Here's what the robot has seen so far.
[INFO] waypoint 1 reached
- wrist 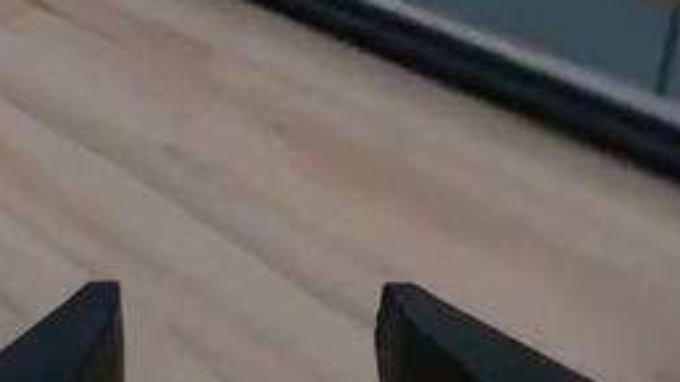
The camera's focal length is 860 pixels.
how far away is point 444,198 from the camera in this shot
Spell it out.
Forty-two centimetres
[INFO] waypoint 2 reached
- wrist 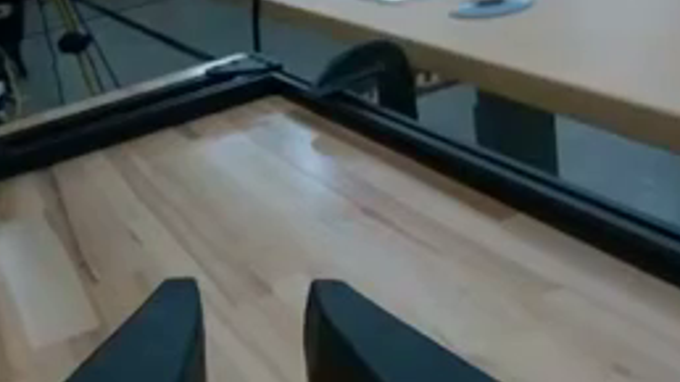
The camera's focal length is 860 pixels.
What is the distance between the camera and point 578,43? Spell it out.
Seventy centimetres
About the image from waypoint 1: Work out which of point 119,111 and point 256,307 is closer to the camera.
Point 256,307
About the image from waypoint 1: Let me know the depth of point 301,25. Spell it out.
Fifty centimetres
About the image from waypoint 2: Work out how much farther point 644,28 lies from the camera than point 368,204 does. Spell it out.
Thirteen centimetres
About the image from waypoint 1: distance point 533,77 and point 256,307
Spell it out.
Seventeen centimetres
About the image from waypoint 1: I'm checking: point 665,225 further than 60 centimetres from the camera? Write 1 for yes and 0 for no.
0
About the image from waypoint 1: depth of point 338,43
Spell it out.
Forty-eight centimetres
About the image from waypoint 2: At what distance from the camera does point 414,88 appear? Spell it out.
Seventy-six centimetres
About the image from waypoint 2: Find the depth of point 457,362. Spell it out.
Nine centimetres
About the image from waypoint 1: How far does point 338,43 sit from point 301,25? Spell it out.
Three centimetres
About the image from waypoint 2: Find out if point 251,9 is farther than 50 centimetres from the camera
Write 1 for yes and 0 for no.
1
